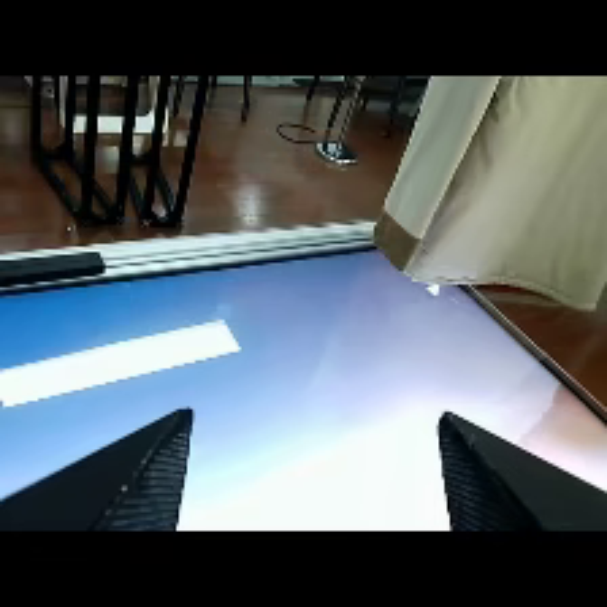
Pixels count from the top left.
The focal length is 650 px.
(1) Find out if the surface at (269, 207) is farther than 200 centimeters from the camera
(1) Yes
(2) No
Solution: (1) Yes
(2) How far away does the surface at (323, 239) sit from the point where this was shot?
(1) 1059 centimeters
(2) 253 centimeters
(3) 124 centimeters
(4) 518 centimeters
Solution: (3) 124 centimeters
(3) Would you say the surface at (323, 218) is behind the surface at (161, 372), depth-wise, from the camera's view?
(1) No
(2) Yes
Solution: (2) Yes
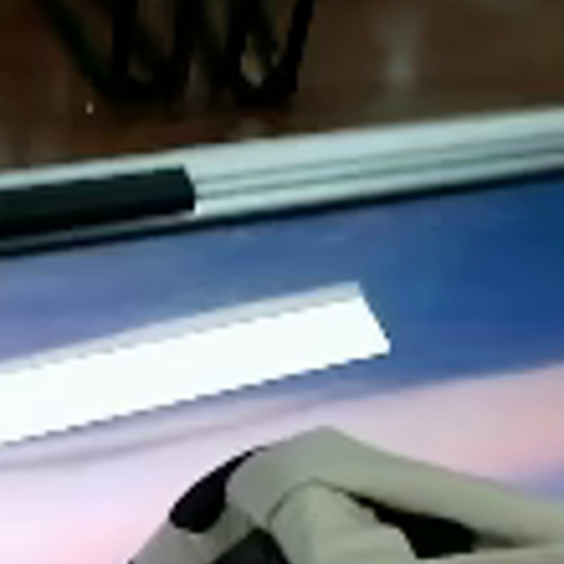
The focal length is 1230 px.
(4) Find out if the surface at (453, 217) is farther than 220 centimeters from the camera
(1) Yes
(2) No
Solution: (2) No
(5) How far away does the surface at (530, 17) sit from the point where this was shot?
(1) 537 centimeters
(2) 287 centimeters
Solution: (2) 287 centimeters
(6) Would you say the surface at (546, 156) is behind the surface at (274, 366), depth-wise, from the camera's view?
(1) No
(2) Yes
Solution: (2) Yes
